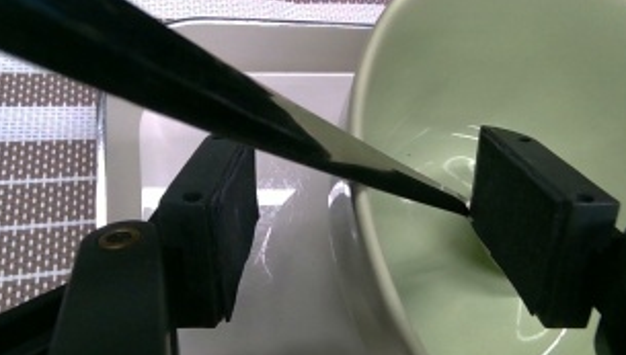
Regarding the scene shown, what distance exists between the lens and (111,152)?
0.387 ft

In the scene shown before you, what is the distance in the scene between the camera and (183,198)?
0.237ft

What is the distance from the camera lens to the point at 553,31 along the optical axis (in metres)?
0.118

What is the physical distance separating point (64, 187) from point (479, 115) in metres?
0.123

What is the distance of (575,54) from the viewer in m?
0.122

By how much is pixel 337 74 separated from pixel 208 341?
0.095 meters

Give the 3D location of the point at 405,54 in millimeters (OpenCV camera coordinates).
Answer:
(22, -29, 104)

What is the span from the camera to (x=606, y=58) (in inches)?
4.76

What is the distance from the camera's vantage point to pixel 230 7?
0.160 m

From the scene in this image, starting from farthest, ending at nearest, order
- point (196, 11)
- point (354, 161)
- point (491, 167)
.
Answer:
point (196, 11), point (491, 167), point (354, 161)

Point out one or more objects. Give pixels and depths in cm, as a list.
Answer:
- dark shiny utensil handle [157, 68]: 3.7 cm
- pale green bowl [567, 68]: 12.6 cm

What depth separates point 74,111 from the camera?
13.2cm

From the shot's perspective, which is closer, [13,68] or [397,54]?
[397,54]

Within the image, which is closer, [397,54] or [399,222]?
[397,54]

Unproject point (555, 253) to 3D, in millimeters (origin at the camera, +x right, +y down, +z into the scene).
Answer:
(40, 13, 72)

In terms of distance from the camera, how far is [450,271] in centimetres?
13.6

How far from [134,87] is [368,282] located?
44mm

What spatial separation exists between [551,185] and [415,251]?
6.6 cm
